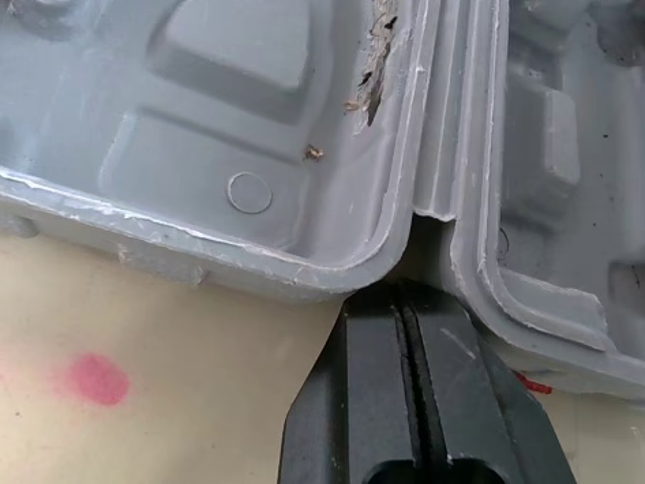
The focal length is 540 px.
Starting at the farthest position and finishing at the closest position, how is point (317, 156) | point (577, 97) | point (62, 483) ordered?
point (577, 97) > point (317, 156) > point (62, 483)

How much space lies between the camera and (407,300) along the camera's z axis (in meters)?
0.081

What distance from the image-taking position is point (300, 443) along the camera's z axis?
6.1 centimetres

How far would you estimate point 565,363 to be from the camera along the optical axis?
0.272ft

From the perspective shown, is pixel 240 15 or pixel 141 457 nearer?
pixel 141 457

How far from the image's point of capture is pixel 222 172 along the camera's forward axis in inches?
3.94

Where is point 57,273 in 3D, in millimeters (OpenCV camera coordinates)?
(-45, 5, 93)

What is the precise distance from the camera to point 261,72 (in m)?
0.107

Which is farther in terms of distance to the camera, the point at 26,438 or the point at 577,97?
the point at 577,97

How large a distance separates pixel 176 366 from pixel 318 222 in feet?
0.117

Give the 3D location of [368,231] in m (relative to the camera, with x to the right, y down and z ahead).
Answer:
(0.007, -0.002, 0.083)

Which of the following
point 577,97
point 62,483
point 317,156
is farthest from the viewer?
point 577,97

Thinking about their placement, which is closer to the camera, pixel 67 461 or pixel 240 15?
pixel 67 461

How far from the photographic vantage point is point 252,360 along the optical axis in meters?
0.098

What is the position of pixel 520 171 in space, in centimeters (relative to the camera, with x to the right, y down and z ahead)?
(4.2, -1.5, 11.3)

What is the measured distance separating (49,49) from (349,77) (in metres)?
0.057

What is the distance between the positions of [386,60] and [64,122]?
0.198 feet

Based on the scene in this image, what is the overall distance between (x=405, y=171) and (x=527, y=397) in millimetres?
38

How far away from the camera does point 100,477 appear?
8.6 centimetres

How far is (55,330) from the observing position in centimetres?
9.1

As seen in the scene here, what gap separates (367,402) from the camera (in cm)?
6.2

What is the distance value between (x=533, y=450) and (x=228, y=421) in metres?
0.053

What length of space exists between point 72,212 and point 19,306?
0.098 ft
